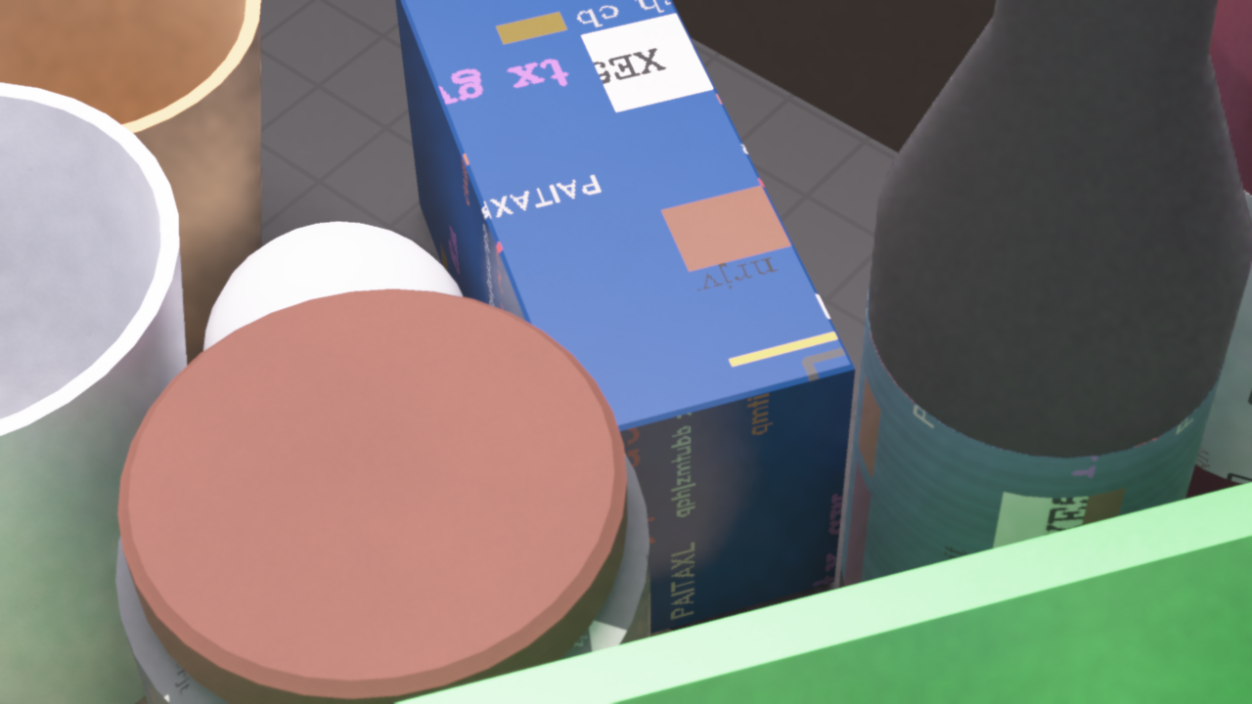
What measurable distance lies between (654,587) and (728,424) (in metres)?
0.050

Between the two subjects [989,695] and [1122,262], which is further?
[989,695]

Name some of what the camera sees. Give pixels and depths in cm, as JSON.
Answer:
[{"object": "jar", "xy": [377, 508], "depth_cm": 37.6}]

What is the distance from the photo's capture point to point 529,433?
38.5cm

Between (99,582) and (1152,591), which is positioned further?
(99,582)

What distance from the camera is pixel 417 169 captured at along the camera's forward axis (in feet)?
1.829

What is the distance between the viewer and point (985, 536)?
39.6cm

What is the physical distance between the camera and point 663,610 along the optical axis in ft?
1.594

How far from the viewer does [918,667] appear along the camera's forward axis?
36.1cm

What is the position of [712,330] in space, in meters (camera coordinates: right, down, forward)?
(0.017, -0.004, 0.449)

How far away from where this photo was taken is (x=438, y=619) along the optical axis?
0.363 m

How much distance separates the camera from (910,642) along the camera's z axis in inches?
13.98

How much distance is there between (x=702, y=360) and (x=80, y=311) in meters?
0.128

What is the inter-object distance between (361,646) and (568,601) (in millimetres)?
33

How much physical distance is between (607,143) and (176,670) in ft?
0.512

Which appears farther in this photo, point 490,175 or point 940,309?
point 490,175

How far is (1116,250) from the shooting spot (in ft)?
1.143

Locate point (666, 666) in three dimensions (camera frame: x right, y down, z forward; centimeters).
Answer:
(0.6, 4.6, 34.7)
